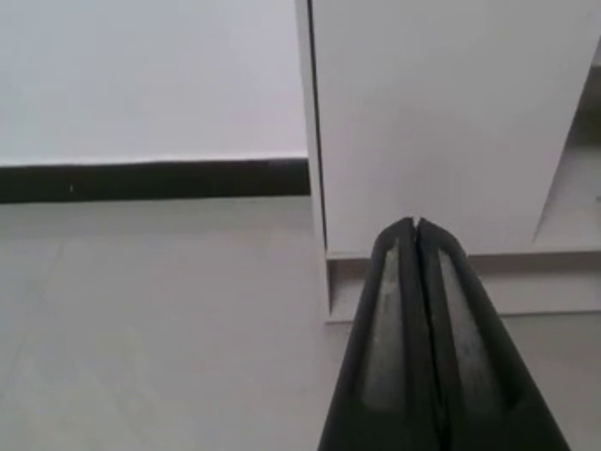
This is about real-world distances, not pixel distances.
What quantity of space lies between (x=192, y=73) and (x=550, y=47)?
16.89 inches

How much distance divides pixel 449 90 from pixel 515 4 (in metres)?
0.079

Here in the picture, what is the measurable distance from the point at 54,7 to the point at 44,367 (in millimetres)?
401

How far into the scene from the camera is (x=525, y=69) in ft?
1.416

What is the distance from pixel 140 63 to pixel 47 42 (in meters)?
0.102

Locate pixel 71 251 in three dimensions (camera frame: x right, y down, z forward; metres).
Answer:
(-0.300, 0.036, 0.777)

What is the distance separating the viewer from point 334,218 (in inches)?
21.45

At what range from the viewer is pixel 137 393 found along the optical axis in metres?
0.638

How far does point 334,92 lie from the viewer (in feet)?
1.472

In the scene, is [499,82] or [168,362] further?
[168,362]

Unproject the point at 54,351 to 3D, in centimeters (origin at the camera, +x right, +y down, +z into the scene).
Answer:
(-28.6, 14.9, 68.1)

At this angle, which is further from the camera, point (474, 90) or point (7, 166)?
point (7, 166)

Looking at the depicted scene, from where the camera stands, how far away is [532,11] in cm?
40.0

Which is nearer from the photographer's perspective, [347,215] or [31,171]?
[347,215]

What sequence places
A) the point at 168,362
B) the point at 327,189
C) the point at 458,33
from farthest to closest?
the point at 168,362
the point at 327,189
the point at 458,33

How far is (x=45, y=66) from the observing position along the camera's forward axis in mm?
705

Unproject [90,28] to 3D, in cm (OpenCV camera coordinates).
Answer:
(-23.4, -22.0, 67.4)

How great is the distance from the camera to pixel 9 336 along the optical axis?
0.700 m

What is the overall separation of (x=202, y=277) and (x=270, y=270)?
86 mm

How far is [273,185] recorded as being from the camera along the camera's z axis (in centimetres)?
79.9

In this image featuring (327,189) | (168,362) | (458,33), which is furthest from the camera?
(168,362)

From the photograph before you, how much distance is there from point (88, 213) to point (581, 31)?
0.660 m

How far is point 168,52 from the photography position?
27.02 inches
